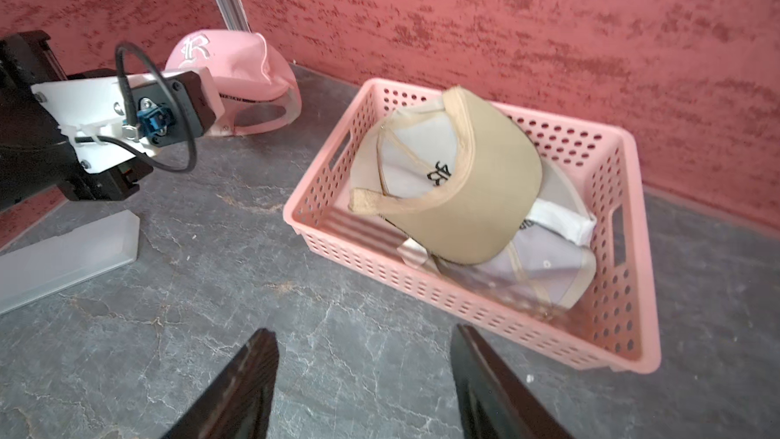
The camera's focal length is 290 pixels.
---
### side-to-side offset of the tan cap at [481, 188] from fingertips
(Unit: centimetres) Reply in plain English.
14.6 centimetres right, approximately.

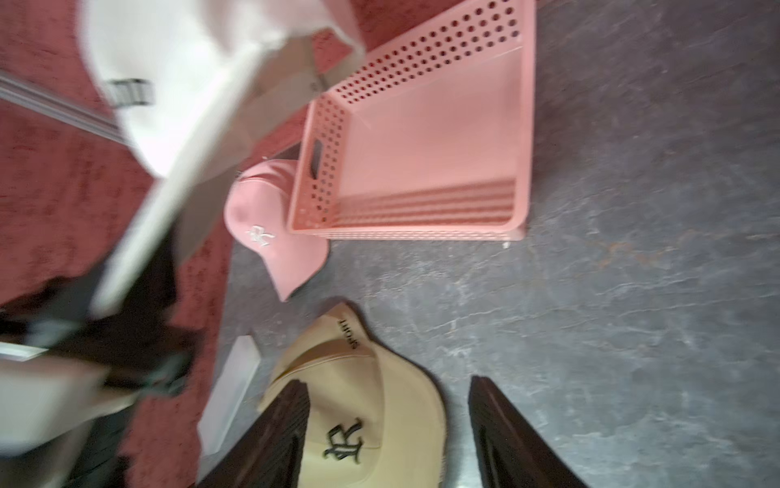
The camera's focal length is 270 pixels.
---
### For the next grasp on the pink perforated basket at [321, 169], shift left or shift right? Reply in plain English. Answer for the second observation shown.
Left, as far as I can tell.

